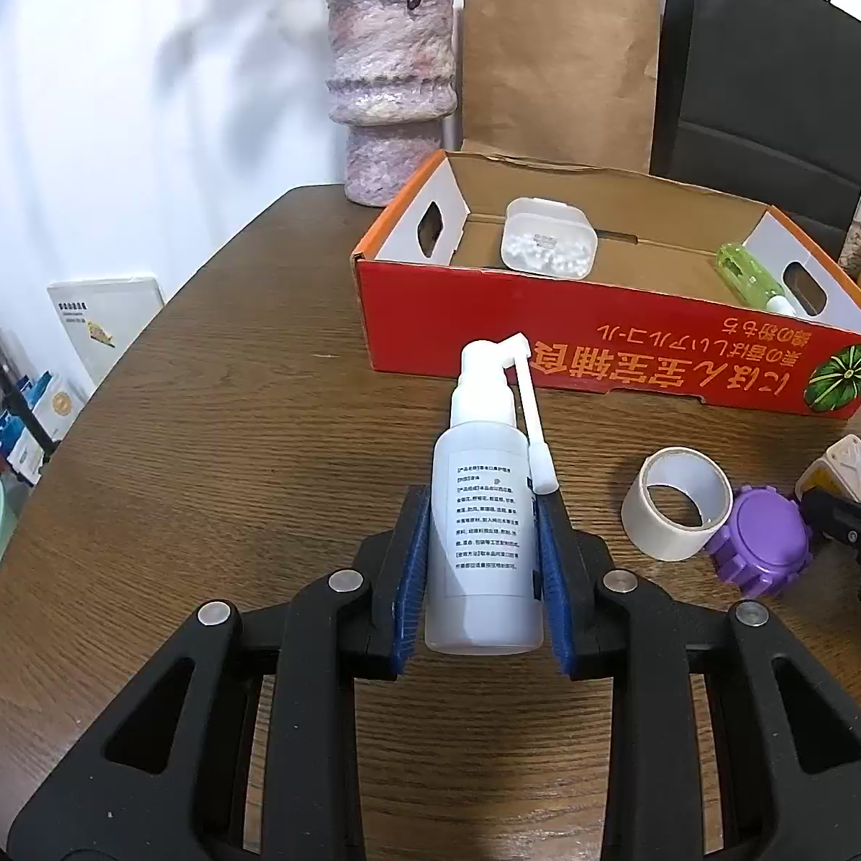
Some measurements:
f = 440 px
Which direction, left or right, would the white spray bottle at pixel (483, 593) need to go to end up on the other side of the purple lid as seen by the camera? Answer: right
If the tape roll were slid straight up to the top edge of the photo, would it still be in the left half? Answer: no
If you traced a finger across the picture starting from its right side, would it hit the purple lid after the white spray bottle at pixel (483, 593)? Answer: no
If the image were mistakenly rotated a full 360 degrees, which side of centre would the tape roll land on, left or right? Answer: right
